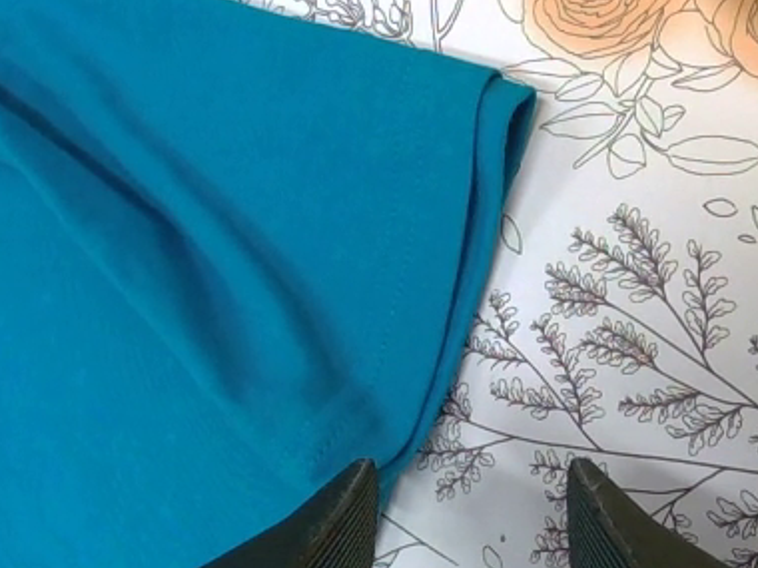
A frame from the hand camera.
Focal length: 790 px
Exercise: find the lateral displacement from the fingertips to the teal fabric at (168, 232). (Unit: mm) left 86 mm
